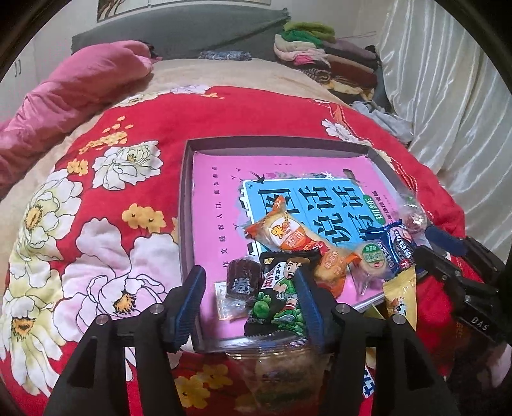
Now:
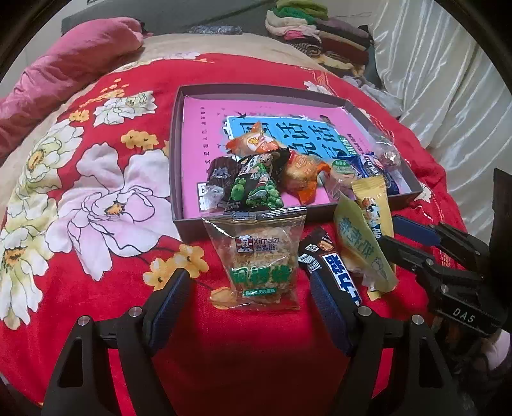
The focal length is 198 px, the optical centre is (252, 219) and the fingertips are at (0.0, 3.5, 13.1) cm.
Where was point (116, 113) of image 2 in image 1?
[117, 173]
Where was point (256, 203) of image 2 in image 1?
[282, 325]
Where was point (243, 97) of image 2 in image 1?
[260, 151]
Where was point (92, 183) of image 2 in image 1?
[96, 262]
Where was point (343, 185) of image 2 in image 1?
[373, 279]
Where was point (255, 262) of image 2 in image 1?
[281, 389]
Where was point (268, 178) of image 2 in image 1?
[297, 300]
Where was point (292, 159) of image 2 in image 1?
[323, 259]
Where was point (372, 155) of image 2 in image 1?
[400, 225]
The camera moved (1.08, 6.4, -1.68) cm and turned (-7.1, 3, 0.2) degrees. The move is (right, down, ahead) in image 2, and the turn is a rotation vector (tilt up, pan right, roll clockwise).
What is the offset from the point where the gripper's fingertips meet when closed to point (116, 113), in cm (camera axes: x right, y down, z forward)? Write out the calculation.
Match in image 1: (117, 173)
Lens distortion: too large to triangulate
Estimated depth: about 18.7 cm
Right of the camera: about -17.8 cm
Down from the camera: about -13.9 cm
From the fingertips = (right, down, depth) - fingertips = (-17.8, -13.9, 18.7) - (0.0, 3.5, 13.1) = (-17.8, -17.4, 5.6) cm
Is that point where the fingertips would close? no
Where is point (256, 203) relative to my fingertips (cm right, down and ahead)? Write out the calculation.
Match in image 1: (282, 325)
Lens distortion: too large to triangulate
Estimated depth: about 13.8 cm
Right of the camera = (x - centre x) * depth / focal length = (256 - 252) * 13.8 / 198 = 0.3 cm
Down from the camera = (y - centre y) * depth / focal length = (203 - 219) * 13.8 / 198 = -1.1 cm
From the fingertips = (right, down, depth) - fingertips = (0.3, -1.1, 13.8) - (0.0, 3.5, 13.1) = (0.3, -4.6, 0.7) cm
Is that point where the fingertips would close? no
